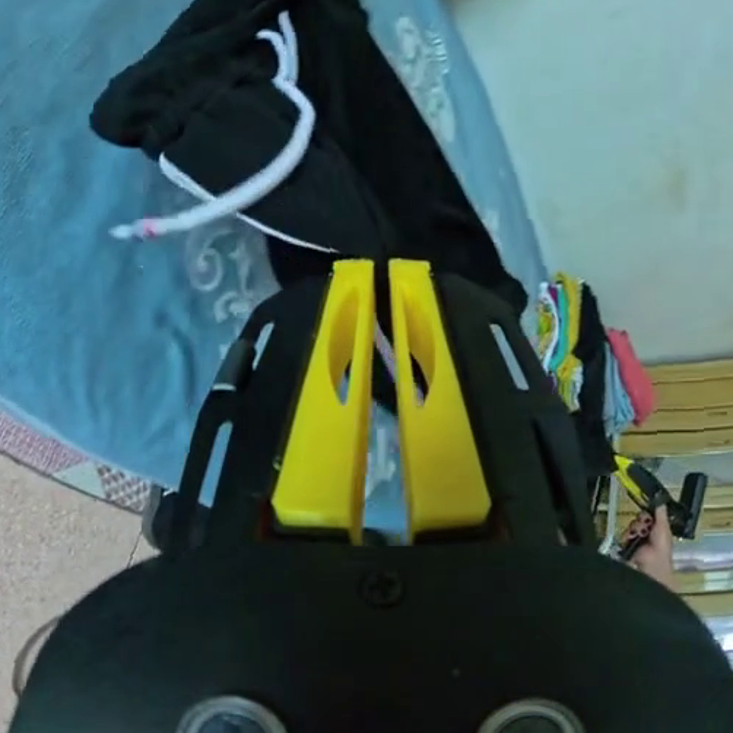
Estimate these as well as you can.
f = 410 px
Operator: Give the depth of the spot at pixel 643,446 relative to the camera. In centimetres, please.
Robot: 176.0 cm
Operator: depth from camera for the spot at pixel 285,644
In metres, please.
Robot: 0.049 m
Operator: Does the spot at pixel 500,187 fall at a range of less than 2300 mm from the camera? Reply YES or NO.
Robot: YES
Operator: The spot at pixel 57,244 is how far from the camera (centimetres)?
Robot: 19.7 cm
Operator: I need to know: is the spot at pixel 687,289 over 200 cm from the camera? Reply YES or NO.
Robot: NO
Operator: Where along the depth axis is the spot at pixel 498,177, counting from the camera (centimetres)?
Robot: 94.8 cm
